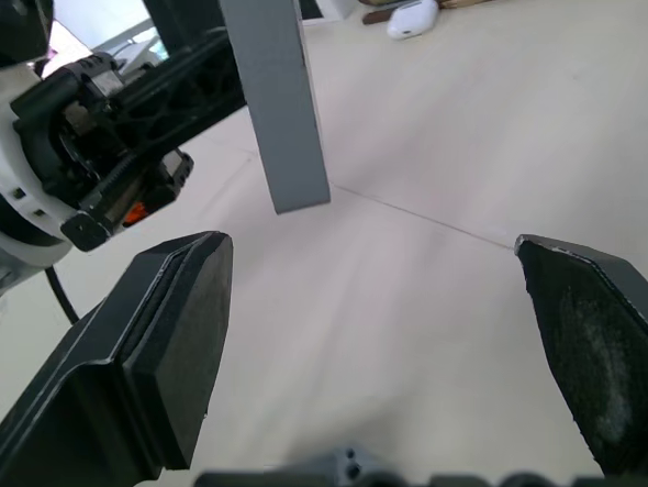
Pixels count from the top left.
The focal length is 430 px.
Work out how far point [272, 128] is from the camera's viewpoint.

About 0.13 m from the camera.

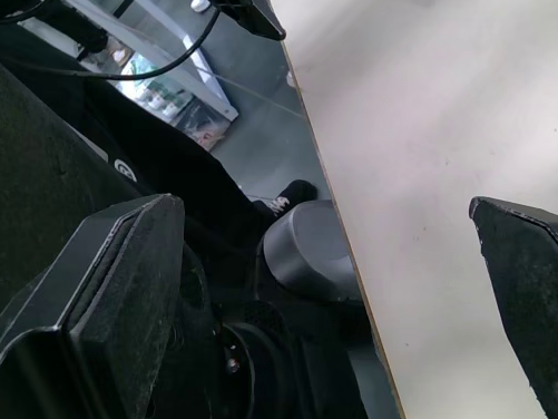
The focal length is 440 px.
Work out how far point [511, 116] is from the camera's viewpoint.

About 0.19 m from the camera.

